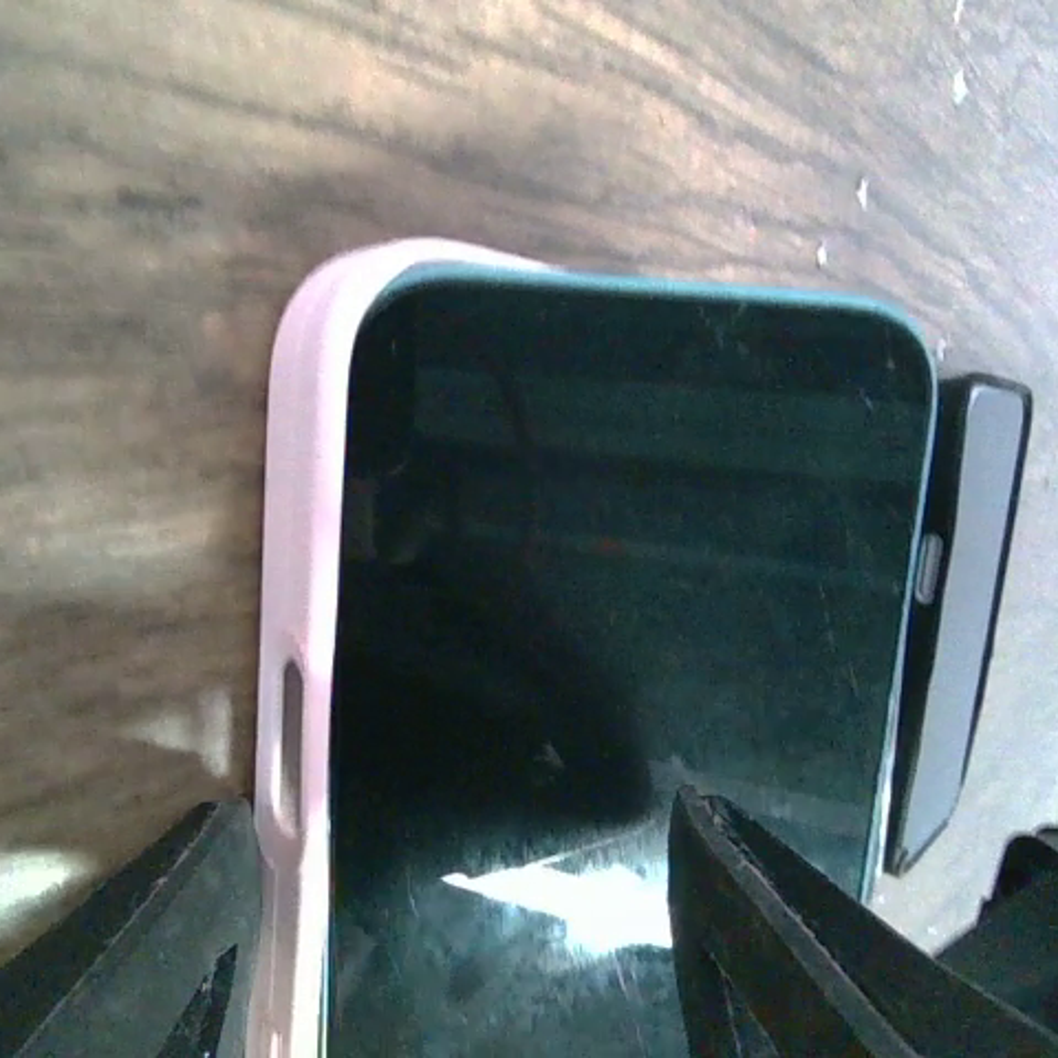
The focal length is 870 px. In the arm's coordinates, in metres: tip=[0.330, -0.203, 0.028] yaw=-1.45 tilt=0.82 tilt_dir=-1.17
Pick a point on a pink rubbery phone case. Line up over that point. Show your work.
Pink rubbery phone case: pixel (320, 325)
Spot straight below the gripper: (415, 824)
Offset right in the image ≈ -0.006 m
Offset up in the image ≈ 0.056 m
Image right, in the arm's axes = (cos(yaw), sin(yaw)) = (cos(-1.45), sin(-1.45)) = (0.121, -0.993)
Image up, in the arm's axes = (-sin(yaw), cos(yaw)) = (0.993, 0.121)
Move = offset right · image right + offset up · image up = -0.006 · (0.121, -0.993) + 0.056 · (0.993, 0.121) = (0.055, 0.013) m
New position = tip + move = (0.330, -0.203) + (0.055, 0.013) = (0.385, -0.190) m
Length of the move = √(0.055² + 0.013²) = 0.057 m
Lined up to begin with (within 0.02 m)? 0.057 ≥ 0.02, so no
